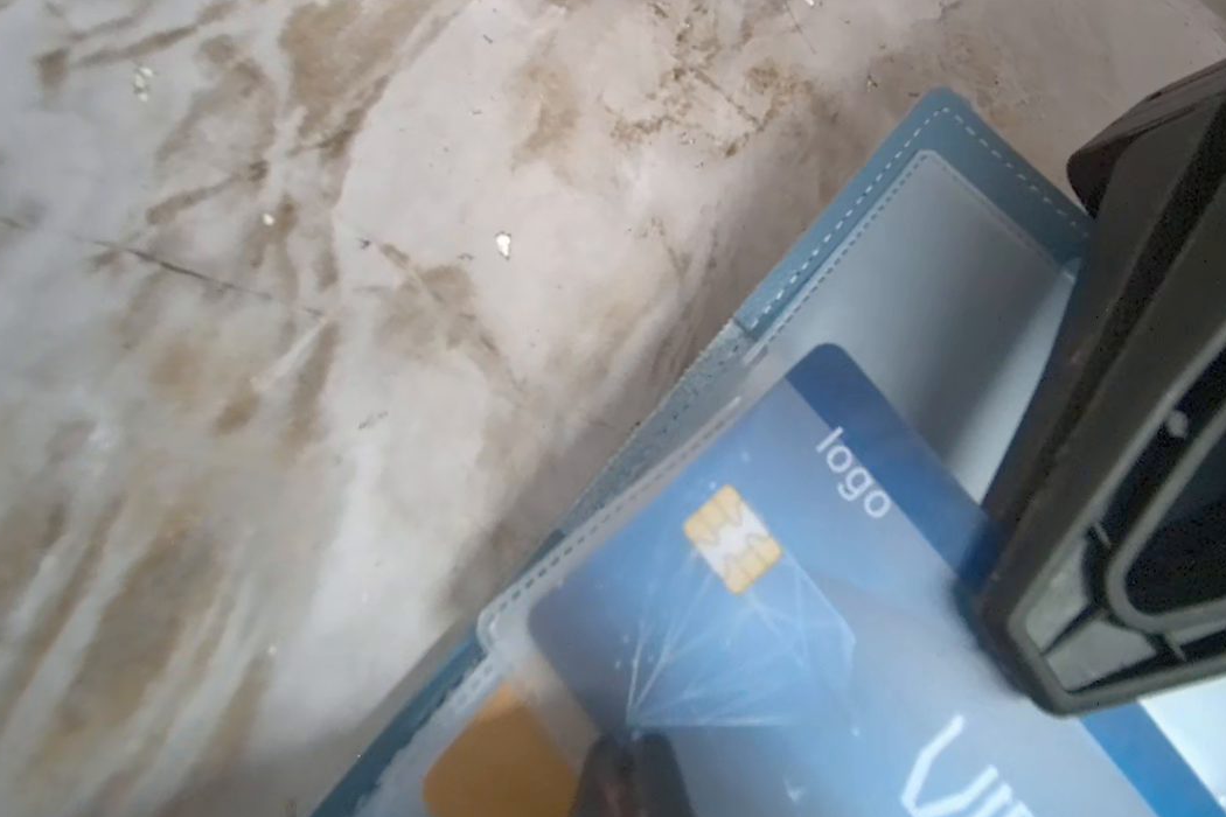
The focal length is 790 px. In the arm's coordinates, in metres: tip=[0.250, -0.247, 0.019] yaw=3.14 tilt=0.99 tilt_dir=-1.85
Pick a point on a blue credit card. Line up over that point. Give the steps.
Blue credit card: at (843, 772)
Going straight down, the gripper lands at: (598, 779)
Gap right in the image ≈ 0.022 m
Gap up in the image ≈ 0.001 m
Image right, in the arm's axes = (cos(yaw), sin(yaw)) = (cos(3.14), sin(3.14)) = (-1.000, 0.002)
Image up, in the arm's axes = (-sin(yaw), cos(yaw)) = (-0.002, -1.000)
Move = gap right × image right + gap up × image up = 0.022 × (-1.000, 0.002) + 0.001 × (-0.002, -1.000) = (-0.022, -0.001) m
Goal = tip + move = (0.250, -0.247) + (-0.022, -0.001) = (0.228, -0.248) m
Length of the move = √((-0.022)² + (-0.001)²) = 0.022 m
Lined up before moving (within 0.02 m)? 0.022 ≥ 0.02, so no
